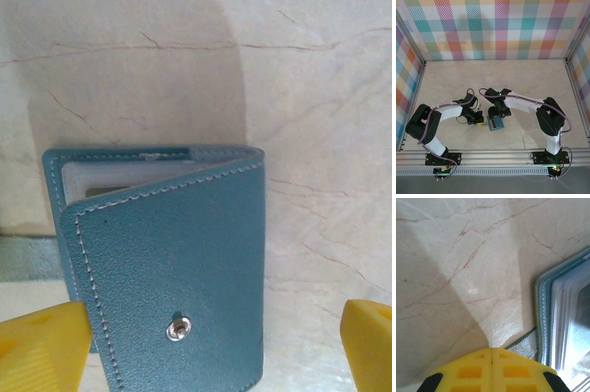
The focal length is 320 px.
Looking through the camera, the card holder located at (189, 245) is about 10.2cm away.
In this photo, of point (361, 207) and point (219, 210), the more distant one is point (361, 207).
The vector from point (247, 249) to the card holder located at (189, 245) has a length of 2.4cm.
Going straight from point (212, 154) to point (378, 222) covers 7.3cm.
